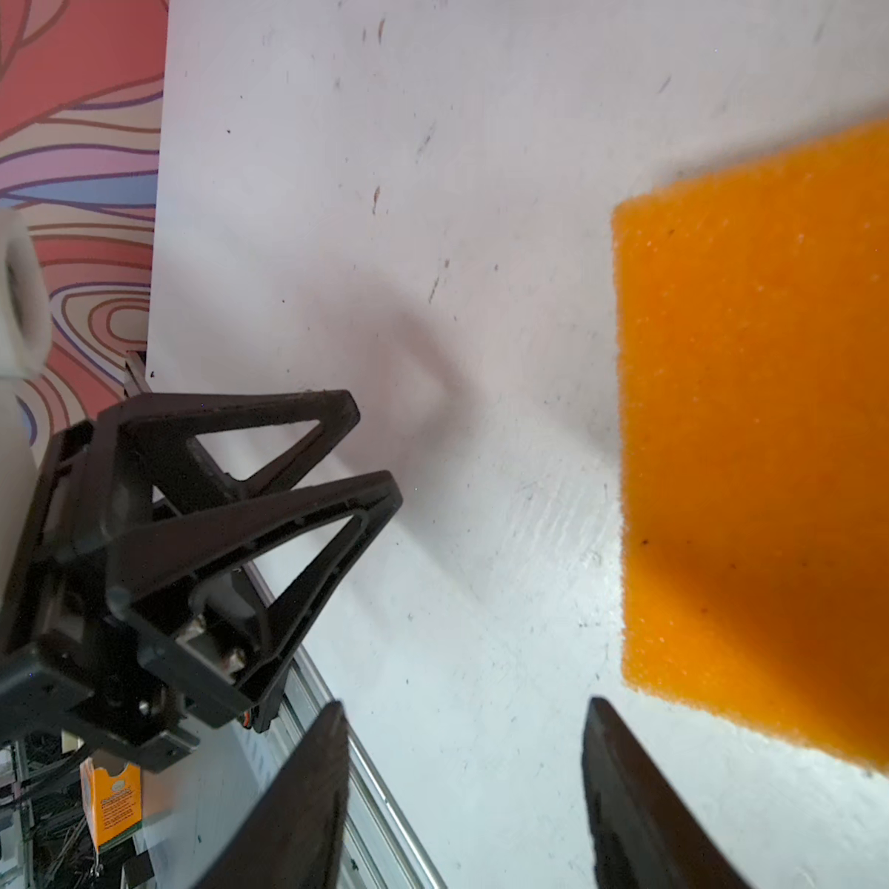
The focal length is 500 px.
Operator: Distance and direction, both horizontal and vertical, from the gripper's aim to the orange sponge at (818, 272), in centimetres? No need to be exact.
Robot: 8 cm to the right, then 7 cm up.
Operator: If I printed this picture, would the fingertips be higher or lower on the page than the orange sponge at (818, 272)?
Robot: Lower.
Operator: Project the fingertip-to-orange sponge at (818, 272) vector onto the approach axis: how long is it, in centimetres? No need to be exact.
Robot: 5 cm.
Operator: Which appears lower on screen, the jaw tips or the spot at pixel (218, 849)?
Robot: The spot at pixel (218, 849).
